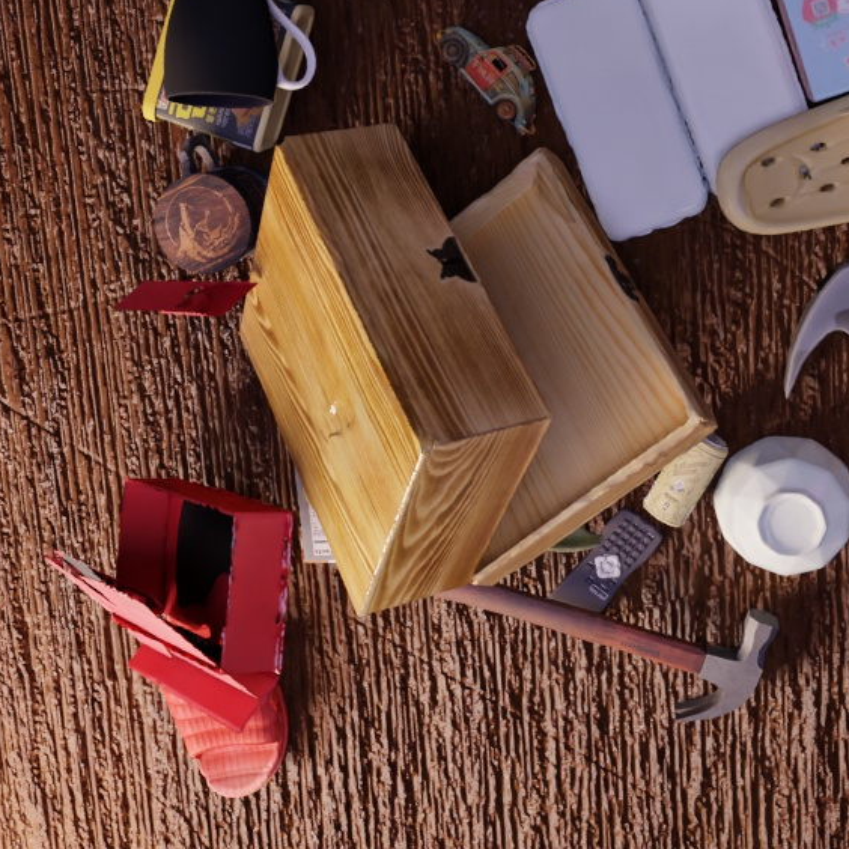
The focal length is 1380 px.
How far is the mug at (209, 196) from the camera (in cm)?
113.9
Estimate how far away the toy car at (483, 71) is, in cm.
110.8
